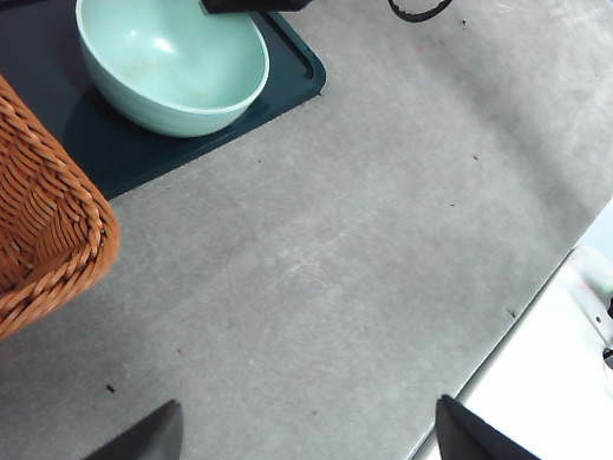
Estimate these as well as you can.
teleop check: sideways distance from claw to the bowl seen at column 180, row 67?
left: 9.8 centimeters
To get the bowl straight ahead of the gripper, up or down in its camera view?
up
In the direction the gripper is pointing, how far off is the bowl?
32.3 centimeters
